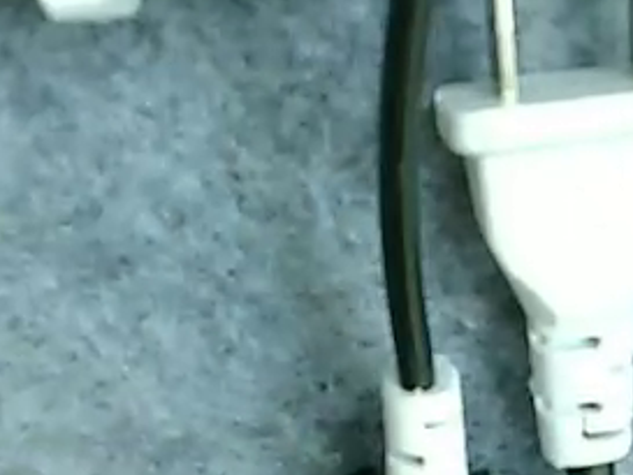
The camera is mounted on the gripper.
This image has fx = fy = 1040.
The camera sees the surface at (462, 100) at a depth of 11 cm.
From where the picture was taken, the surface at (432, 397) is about 11 cm away.
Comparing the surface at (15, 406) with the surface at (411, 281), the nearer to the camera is the surface at (411, 281).
